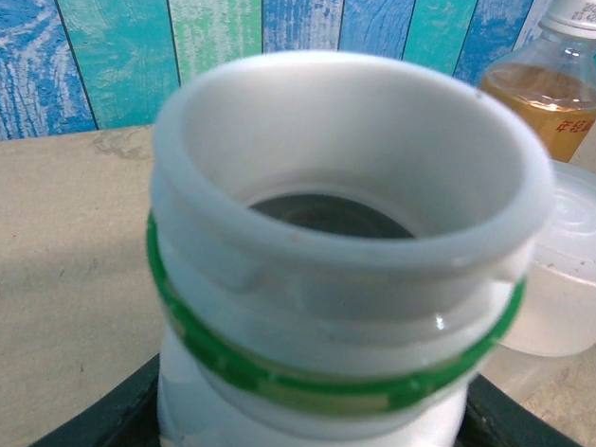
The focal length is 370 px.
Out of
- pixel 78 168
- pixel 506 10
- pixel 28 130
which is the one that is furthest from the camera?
pixel 506 10

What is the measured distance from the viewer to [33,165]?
34.0cm

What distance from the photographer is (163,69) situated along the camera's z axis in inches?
15.49

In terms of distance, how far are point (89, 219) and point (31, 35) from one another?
0.188 m

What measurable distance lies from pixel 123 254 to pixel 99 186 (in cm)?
9.0

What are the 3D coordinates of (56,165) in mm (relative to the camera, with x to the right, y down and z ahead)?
(-225, -54, 343)

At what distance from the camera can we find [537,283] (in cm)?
9.2

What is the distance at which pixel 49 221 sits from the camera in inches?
11.49

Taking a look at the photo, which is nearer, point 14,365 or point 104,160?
point 14,365

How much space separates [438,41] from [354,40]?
0.125 meters

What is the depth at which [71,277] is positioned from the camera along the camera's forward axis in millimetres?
255

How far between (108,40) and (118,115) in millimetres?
77

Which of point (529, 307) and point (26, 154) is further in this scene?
point (26, 154)

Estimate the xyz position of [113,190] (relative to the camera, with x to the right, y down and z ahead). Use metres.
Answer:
(-0.162, -0.029, 0.323)

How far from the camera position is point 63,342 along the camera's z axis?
0.222m

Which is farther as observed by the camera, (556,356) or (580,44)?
(580,44)

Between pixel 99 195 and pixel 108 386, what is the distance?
0.174 metres

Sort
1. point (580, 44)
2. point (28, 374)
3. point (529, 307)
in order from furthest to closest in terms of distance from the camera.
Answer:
1. point (28, 374)
2. point (580, 44)
3. point (529, 307)

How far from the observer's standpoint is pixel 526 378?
0.384ft

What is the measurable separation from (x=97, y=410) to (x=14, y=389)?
0.632ft

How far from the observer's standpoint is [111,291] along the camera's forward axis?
250mm

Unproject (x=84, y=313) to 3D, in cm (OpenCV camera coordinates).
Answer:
(-13.7, 5.8, 23.6)

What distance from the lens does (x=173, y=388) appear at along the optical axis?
6.5 centimetres
